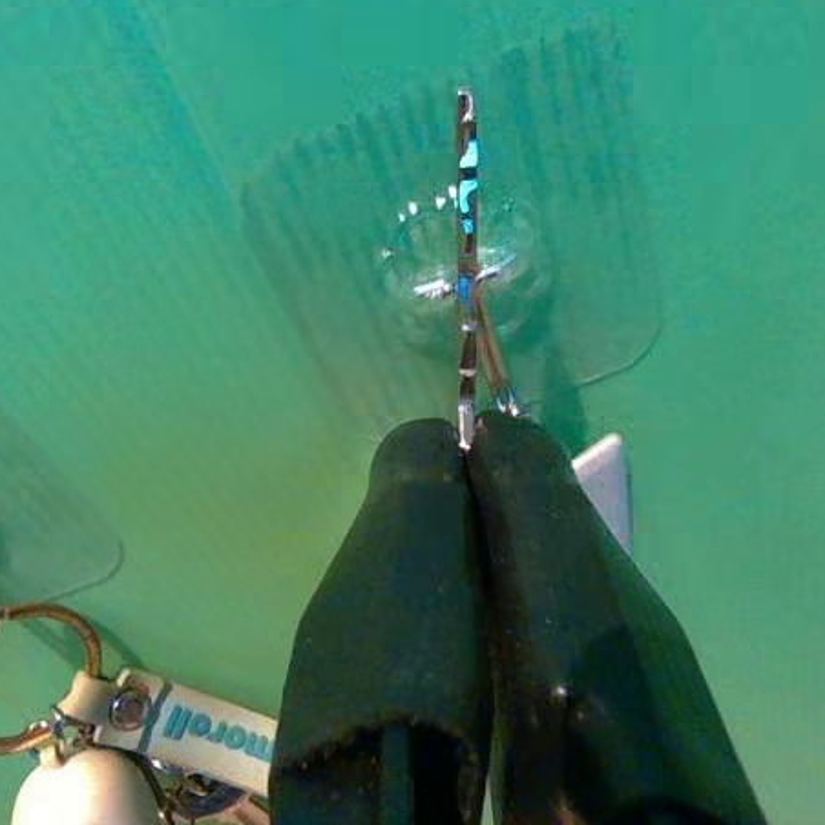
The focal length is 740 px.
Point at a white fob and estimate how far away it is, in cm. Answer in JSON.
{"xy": [97, 787], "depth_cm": 13.3}
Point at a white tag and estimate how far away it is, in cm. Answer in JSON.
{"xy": [207, 734], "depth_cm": 15.0}
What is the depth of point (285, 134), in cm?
9.7
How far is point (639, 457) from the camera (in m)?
0.133
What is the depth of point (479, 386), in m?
0.124
